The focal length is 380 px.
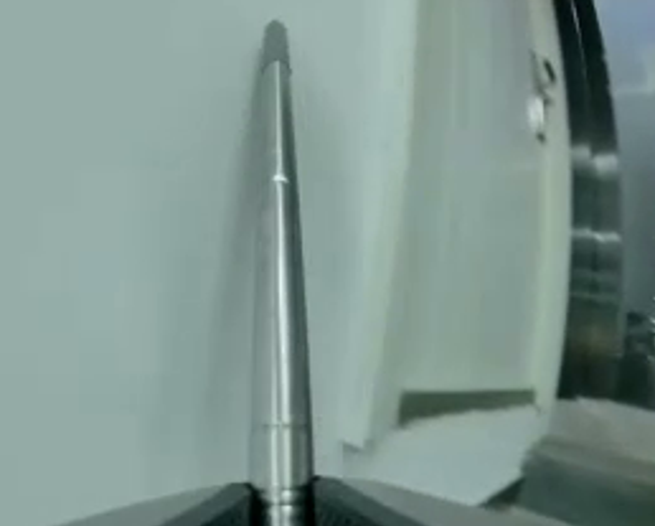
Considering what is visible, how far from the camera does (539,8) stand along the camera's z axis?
1448 mm

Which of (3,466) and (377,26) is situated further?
(377,26)

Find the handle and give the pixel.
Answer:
[277,280]

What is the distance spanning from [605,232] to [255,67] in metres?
1.662

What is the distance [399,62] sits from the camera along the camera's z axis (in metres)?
0.461

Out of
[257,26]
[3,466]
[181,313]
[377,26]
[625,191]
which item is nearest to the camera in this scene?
[3,466]

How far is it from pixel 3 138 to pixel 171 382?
198 mm

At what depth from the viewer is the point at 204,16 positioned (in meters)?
0.279

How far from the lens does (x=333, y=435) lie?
15.35 inches

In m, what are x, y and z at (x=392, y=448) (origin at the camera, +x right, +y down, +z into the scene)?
(0.094, 0.256, 0.497)

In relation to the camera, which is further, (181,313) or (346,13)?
(346,13)

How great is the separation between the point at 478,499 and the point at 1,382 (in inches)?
36.72

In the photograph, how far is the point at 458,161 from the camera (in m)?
0.705

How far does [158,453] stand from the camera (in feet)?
0.801

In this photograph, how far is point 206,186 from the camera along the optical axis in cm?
28.3

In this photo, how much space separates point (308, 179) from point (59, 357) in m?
0.261

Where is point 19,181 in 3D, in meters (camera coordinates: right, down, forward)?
(-0.182, -0.052, 0.185)

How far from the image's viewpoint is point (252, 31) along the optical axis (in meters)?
0.316
